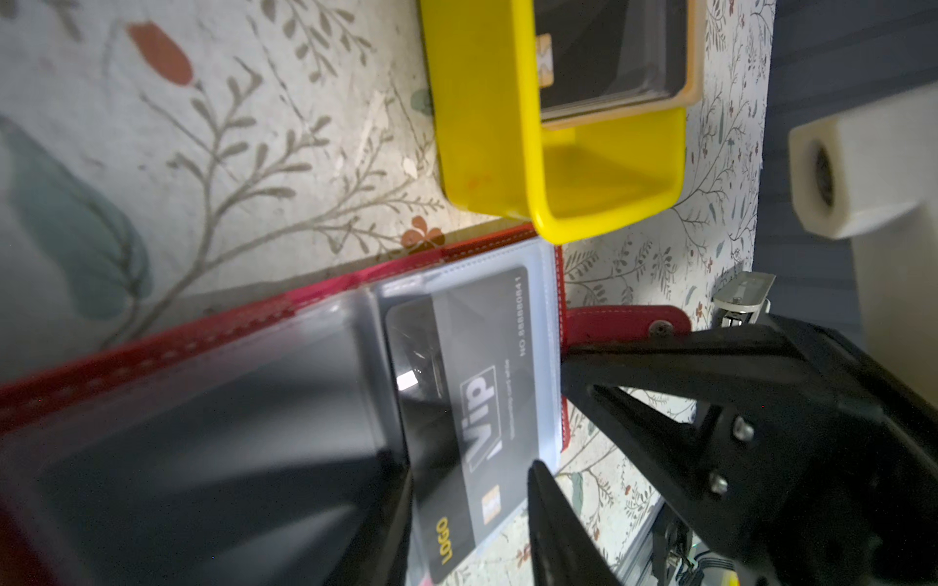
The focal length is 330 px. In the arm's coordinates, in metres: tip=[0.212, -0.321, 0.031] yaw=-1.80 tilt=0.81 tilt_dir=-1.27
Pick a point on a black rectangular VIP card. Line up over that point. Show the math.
Black rectangular VIP card: pixel (472, 380)
Spot straight below the gripper: (447, 470)
Error right in the picture ≈ 0.009 m
Error up in the picture ≈ 0.025 m
Picture right, in the arm's axes = (cos(yaw), sin(yaw)) = (cos(-1.80), sin(-1.80)) = (-0.227, -0.974)
Picture up, in the arm's axes = (-sin(yaw), cos(yaw)) = (0.974, -0.227)
Move = error right · picture right + error up · picture up = 0.009 · (-0.227, -0.974) + 0.025 · (0.974, -0.227) = (0.022, -0.014) m
Goal = tip + move = (0.212, -0.321) + (0.022, -0.014) = (0.234, -0.335) m
Length of the move = √(0.022² + (-0.014)²) = 0.026 m
Lined up before moving (within 0.02 m)? 0.026 ≥ 0.02, so no
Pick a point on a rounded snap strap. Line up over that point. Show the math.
Rounded snap strap: pixel (625, 324)
Spot straight below the gripper: (447, 470)
Error right in the picture ≈ 0.088 m
Error up in the picture ≈ 0.033 m
Picture right, in the arm's axes = (cos(yaw), sin(yaw)) = (cos(-1.80), sin(-1.80)) = (-0.227, -0.974)
Picture up, in the arm's axes = (-sin(yaw), cos(yaw)) = (0.974, -0.227)
Move = error right · picture right + error up · picture up = 0.088 · (-0.227, -0.974) + 0.033 · (0.974, -0.227) = (0.012, -0.093) m
Goal = tip + move = (0.212, -0.321) + (0.012, -0.093) = (0.224, -0.414) m
Length of the move = √(0.012² + (-0.093)²) = 0.094 m
Lined up before moving (within 0.02 m)? 0.094 ≥ 0.02, so no
